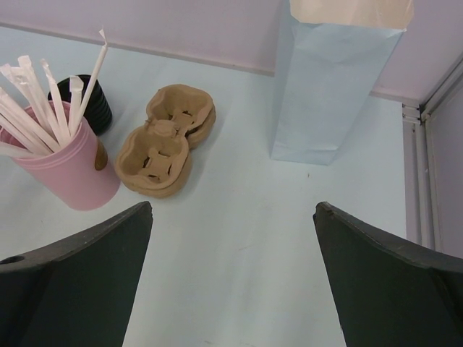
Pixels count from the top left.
In the camera image, if the gripper moves a little to the right, is it moving away from or toward the pink cup?
=> away from
A stop to keep the pink cup from being dragged toward the gripper should go on which side of the pink cup, left or right, in the camera's view?
=> right
